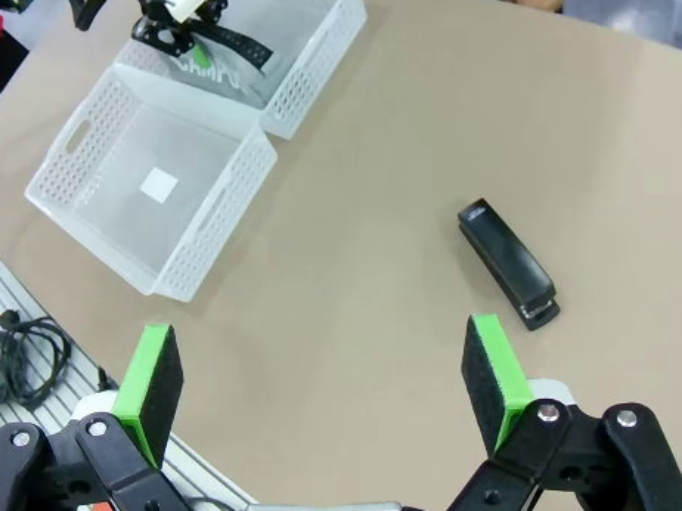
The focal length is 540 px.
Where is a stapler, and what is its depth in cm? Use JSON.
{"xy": [508, 260], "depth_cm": 40.6}
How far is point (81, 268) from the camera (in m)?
0.65
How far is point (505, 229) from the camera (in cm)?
42.3
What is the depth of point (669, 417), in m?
0.34
